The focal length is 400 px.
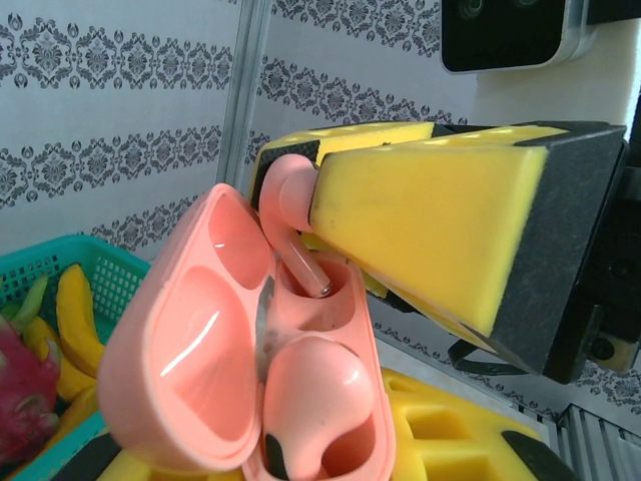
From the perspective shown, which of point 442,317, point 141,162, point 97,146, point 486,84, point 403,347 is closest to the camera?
point 442,317

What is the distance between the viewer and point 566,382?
10.8 cm

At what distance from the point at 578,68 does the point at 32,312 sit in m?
0.538

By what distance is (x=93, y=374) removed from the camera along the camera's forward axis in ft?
1.406

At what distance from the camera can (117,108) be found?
1.729 ft

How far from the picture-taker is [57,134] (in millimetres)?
469

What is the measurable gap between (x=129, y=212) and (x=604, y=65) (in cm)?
63.3

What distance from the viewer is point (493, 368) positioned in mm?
174

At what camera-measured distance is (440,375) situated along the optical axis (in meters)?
0.636

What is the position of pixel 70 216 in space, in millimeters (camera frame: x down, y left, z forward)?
(-37, 332, 533)

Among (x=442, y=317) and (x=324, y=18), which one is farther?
(x=324, y=18)

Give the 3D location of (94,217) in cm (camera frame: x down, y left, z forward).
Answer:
(-3.7, 31.7, 56.7)

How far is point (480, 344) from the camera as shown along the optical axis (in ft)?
0.304

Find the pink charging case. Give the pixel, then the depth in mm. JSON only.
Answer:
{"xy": [215, 351], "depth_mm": 58}

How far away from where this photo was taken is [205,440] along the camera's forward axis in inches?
1.91

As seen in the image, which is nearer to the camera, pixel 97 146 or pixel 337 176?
pixel 337 176

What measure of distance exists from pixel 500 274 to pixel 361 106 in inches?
24.42

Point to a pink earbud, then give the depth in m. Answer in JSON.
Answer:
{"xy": [287, 195], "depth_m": 0.077}

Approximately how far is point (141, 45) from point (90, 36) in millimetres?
74
